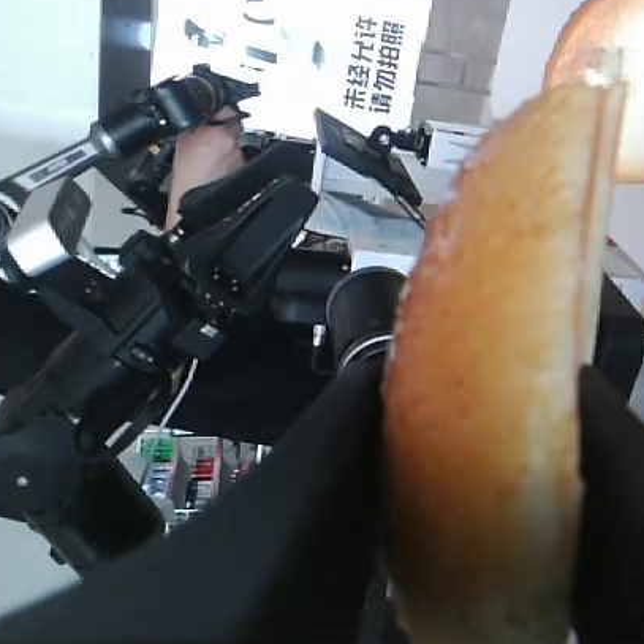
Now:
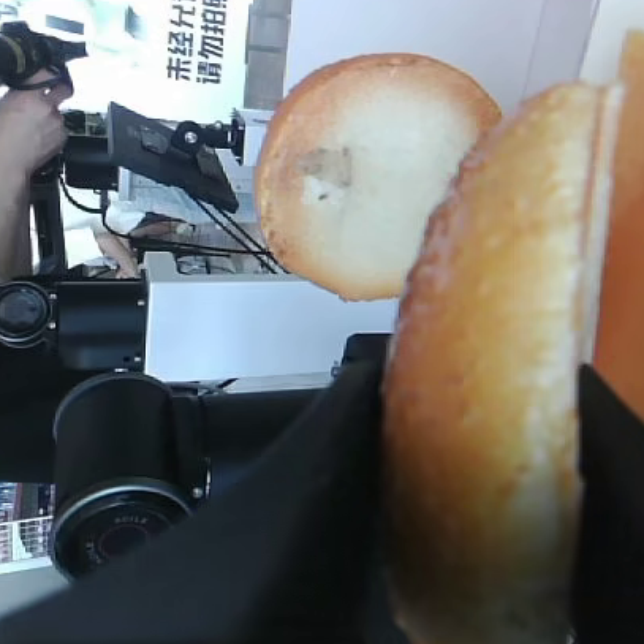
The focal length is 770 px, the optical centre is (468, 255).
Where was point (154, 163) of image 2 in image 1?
[354, 157]
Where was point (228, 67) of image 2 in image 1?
[398, 98]
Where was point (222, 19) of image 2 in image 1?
[396, 55]
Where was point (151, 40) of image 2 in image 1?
[332, 72]
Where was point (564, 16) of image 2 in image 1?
out of view
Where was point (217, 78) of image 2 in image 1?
[387, 108]
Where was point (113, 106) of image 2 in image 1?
[318, 112]
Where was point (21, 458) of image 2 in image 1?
[214, 413]
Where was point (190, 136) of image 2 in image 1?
[384, 139]
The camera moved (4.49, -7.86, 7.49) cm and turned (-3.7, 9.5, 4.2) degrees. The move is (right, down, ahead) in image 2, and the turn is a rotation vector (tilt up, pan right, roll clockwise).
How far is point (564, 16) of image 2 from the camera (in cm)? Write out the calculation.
In image 1: out of view, so can't triangulate
Depth ≈ 23.5 cm
